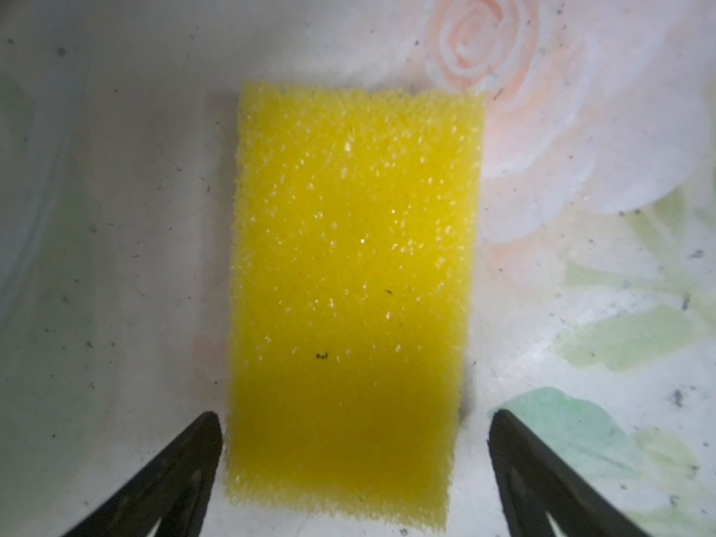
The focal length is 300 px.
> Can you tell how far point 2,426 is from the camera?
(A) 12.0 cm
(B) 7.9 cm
(A) 12.0 cm
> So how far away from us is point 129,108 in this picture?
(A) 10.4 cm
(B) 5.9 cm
(A) 10.4 cm
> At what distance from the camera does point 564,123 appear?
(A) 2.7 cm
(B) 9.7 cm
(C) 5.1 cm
(B) 9.7 cm
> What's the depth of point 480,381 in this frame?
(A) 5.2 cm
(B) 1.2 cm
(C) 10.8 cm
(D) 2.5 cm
(C) 10.8 cm
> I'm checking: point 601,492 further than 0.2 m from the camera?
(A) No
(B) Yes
(A) No
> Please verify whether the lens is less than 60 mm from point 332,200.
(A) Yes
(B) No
(B) No
